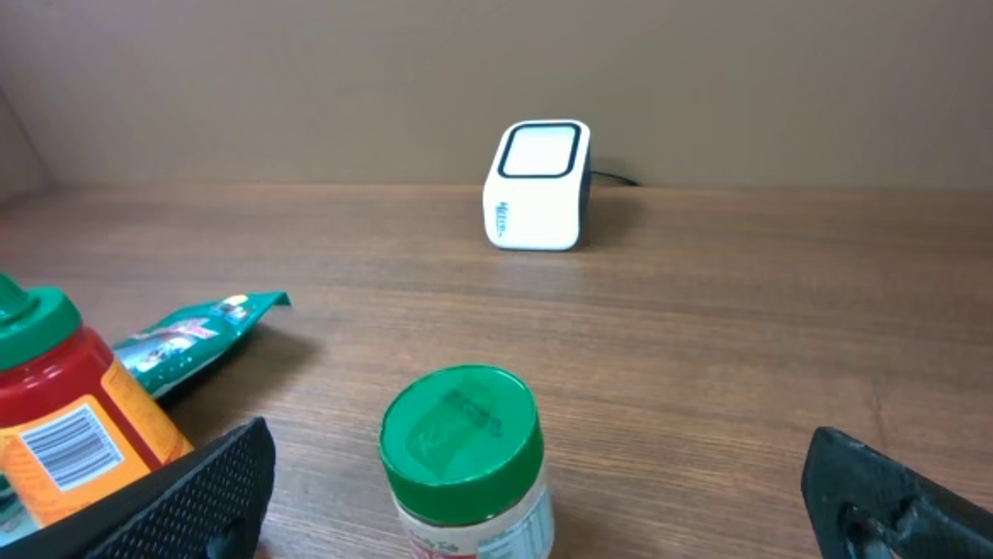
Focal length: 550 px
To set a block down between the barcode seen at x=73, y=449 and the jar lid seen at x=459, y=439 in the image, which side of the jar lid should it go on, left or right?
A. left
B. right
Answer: A
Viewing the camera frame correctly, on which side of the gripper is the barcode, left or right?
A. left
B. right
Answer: A
